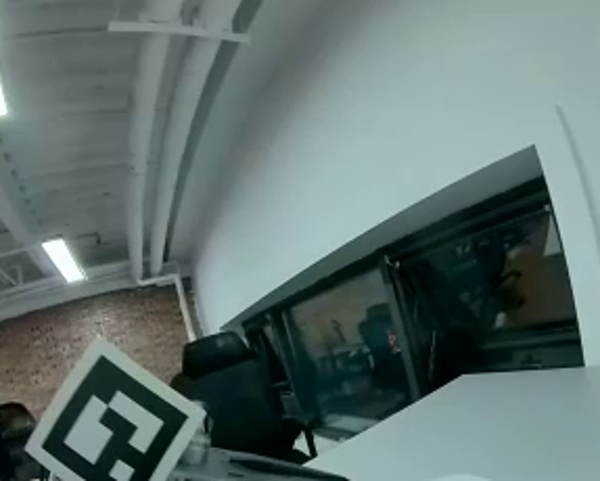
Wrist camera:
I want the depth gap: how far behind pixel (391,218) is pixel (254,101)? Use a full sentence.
The depth offset of pixel (254,101) relative to pixel (391,218) is 112 cm.
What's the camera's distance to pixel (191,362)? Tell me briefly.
The photo places pixel (191,362) at a depth of 154 cm.
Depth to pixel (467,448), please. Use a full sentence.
Seen from the camera, pixel (467,448) lies at a depth of 38 cm.
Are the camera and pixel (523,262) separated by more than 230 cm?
no
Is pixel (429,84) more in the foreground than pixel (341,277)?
yes
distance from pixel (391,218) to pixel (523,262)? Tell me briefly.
The estimated distance from pixel (523,262) to pixel (391,218) is 53 cm.
